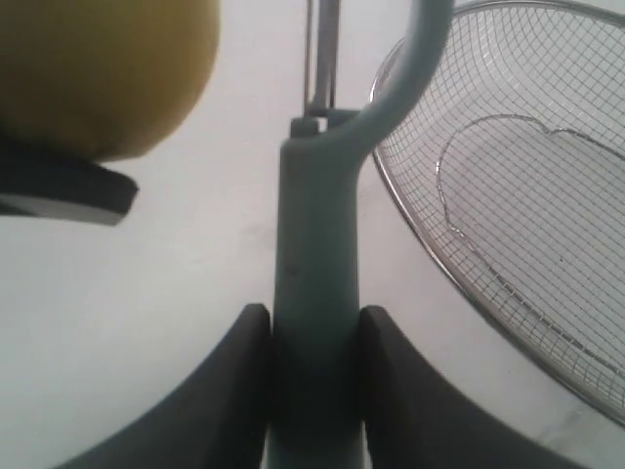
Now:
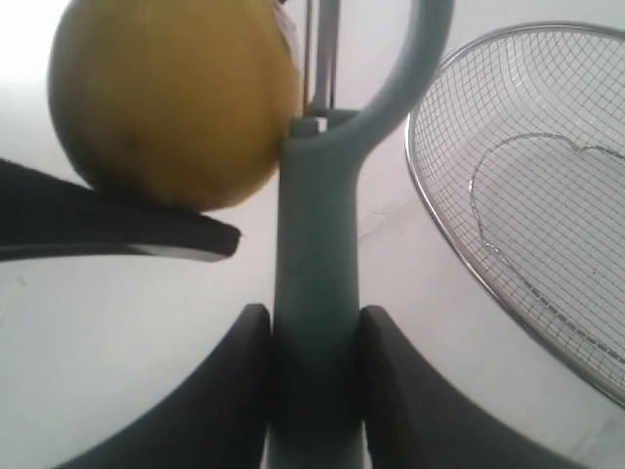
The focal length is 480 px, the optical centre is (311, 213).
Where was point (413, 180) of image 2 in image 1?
[376, 162]
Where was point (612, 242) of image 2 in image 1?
[580, 229]
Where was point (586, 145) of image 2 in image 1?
[557, 127]
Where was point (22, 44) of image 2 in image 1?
out of view
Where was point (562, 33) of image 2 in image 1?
[536, 9]
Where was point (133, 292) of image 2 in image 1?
[74, 277]
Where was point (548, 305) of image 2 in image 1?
[513, 292]
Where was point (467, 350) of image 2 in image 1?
[428, 339]
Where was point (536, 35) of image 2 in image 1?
[508, 10]
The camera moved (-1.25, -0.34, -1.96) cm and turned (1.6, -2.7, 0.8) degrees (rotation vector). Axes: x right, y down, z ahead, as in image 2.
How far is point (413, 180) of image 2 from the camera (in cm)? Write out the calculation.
Same point in image 1: (376, 162)
Lens distortion: small
Without the rotation = (376, 162) rotated by (-1.6, 2.7, -0.8) degrees = (398, 174)
Shift in x = 398 - 413 = -15 px
Pixels from centre = 398 - 311 = 87 px
Depth = (focal length * move right - pixels from centre * move ahead) / shift = (480 * (-1.25) - 87 * (-1.96)) / (-15) = (-600 - (-170.52)) / (-15) = -429.48 / (-15) = 28.6 cm
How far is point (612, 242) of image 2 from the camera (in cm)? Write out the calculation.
Same point in image 1: (580, 229)
Lens distortion: small
Without the rotation = (580, 229) rotated by (-1.6, 2.7, -0.8) degrees = (611, 239)
Shift in y = 239 - 242 = -3 px, too small to triangulate
Depth by eye: about 31.4 cm
